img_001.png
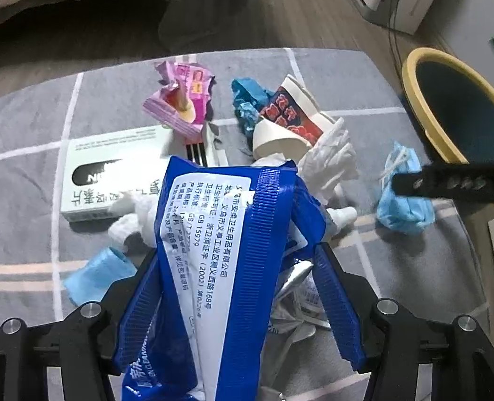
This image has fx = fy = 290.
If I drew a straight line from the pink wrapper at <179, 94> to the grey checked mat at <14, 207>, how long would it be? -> 183 millimeters
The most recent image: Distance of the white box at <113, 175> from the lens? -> 208 millimeters
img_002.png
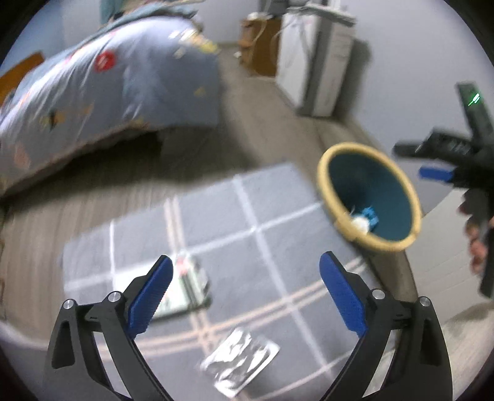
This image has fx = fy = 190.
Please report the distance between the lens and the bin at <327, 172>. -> 321 millimeters
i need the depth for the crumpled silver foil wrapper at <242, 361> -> 179 millimeters
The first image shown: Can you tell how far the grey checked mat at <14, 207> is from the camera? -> 200 millimeters
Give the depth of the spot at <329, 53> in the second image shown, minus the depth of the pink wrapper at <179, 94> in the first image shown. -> 386 millimeters
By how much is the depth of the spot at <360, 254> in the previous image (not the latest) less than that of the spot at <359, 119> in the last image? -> 561 millimeters
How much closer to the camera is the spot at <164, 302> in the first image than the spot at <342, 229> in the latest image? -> 167 millimeters
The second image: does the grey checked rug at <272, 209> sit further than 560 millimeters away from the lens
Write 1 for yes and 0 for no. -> 0
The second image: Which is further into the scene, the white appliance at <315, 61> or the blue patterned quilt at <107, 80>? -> the white appliance
